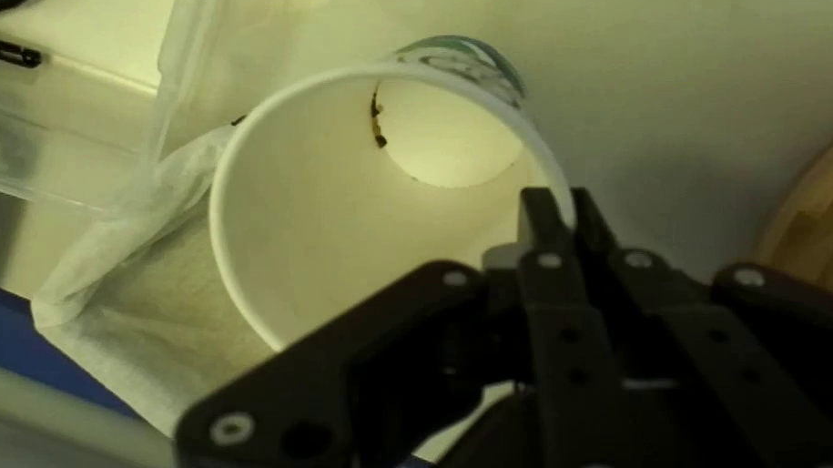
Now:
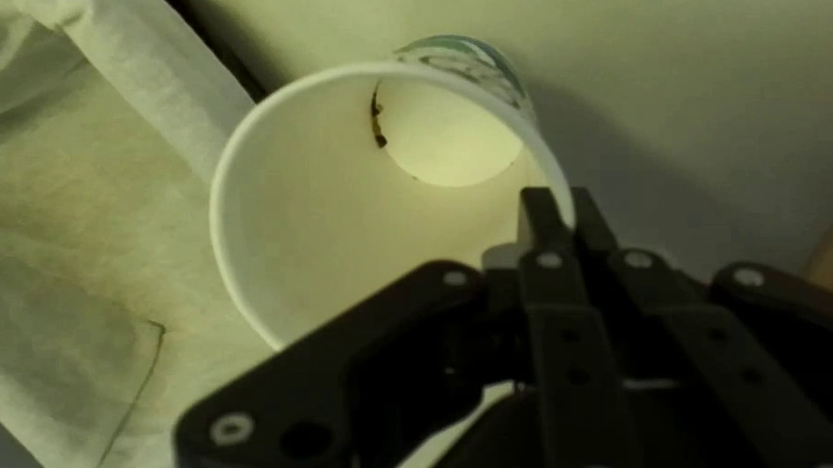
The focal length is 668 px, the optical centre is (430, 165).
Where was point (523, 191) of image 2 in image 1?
on the gripper
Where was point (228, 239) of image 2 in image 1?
moved
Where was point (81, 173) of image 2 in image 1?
[219, 272]
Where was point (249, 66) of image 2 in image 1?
hidden
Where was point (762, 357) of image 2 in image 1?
on the gripper
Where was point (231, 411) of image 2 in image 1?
on the gripper
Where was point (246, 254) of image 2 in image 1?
moved
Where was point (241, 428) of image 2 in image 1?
on the gripper
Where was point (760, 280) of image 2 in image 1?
on the gripper
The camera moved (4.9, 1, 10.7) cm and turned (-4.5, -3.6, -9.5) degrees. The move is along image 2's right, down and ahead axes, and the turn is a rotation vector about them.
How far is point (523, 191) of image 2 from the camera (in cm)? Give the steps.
In image 1: it moves with the camera, so can't triangulate
Depth by eye ≈ 16.7 cm
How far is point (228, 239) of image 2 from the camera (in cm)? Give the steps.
In image 1: it moved, so can't triangulate
Depth by eye ≈ 16.0 cm
